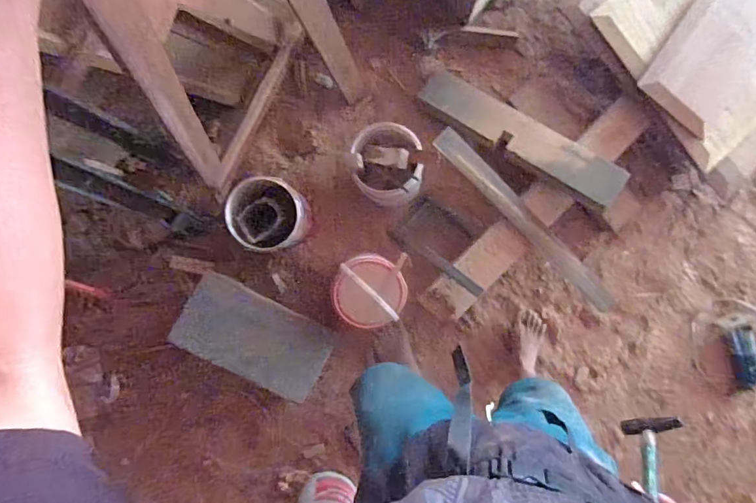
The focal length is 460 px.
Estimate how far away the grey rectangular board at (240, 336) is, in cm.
122.3
